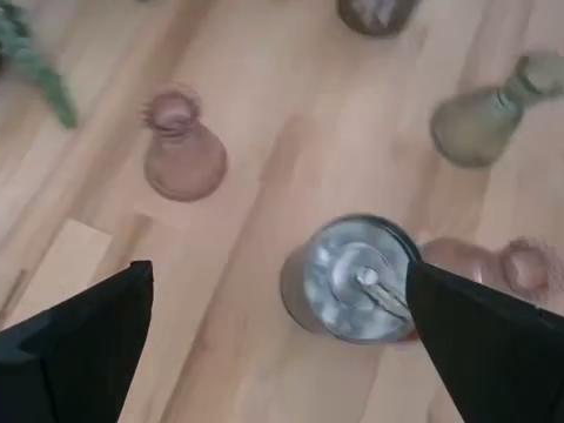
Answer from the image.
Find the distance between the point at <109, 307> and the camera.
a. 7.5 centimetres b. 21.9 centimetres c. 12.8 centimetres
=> a.
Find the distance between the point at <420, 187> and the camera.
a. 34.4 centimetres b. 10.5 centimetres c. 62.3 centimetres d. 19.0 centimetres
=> a.
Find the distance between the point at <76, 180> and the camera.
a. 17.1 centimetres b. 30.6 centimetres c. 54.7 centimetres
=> b.
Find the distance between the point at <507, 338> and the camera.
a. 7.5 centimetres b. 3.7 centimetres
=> a.
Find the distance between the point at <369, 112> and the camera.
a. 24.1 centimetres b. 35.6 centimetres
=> b.
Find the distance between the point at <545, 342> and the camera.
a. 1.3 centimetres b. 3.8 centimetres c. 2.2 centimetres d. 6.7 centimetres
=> d.
